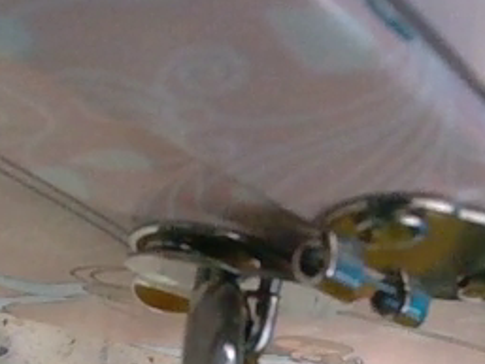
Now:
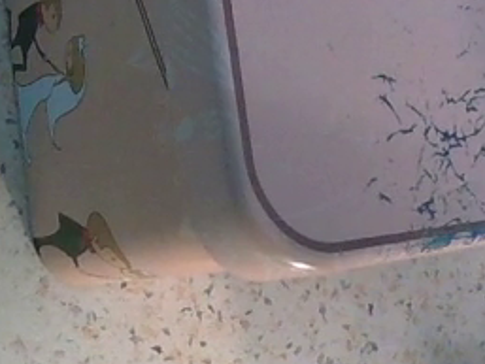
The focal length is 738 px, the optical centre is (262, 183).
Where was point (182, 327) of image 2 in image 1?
out of view
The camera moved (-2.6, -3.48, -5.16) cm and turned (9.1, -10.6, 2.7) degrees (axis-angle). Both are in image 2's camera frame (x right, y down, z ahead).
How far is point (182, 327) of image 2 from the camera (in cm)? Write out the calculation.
Match in image 1: out of view, so can't triangulate
Estimated depth ≈ 18.9 cm
